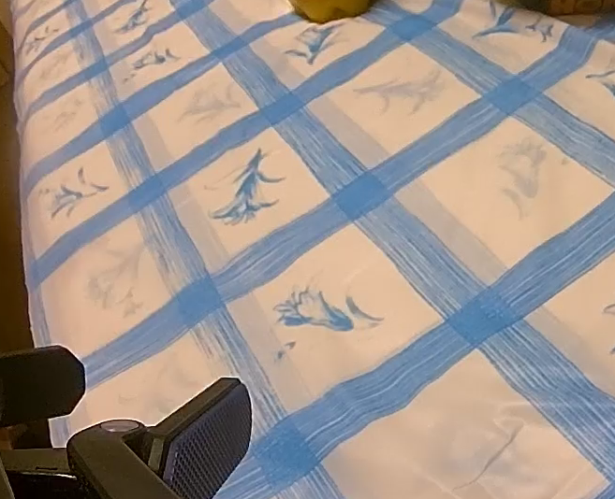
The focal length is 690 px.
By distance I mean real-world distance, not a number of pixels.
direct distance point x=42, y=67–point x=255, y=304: 47 centimeters.
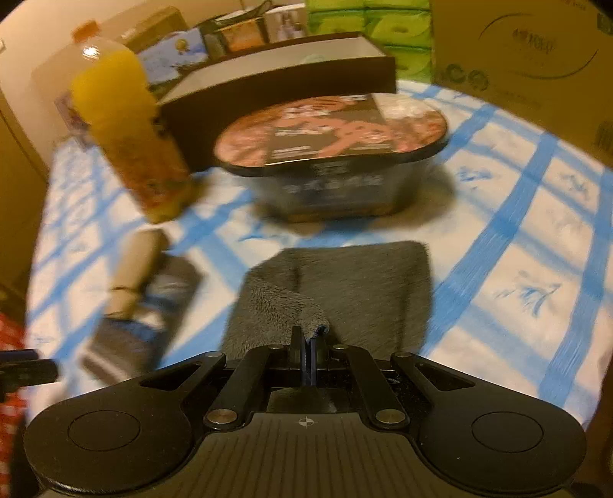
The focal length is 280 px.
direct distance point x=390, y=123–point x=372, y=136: 3 centimeters.
